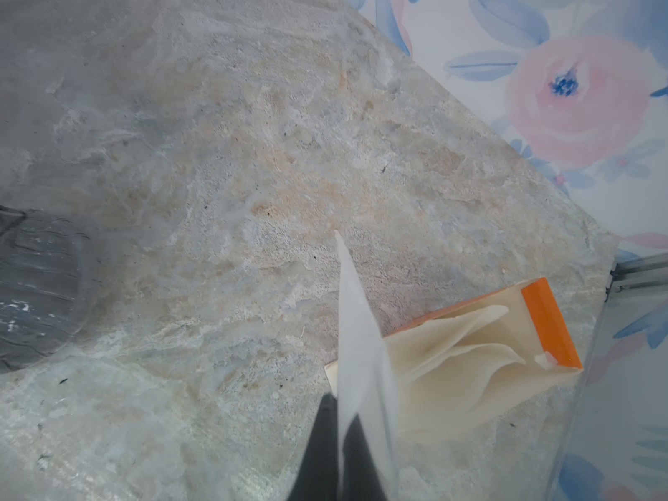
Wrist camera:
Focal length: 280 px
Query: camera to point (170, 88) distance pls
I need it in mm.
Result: 289mm
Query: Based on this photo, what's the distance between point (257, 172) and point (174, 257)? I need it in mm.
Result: 109mm
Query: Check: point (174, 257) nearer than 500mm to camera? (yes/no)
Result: Yes
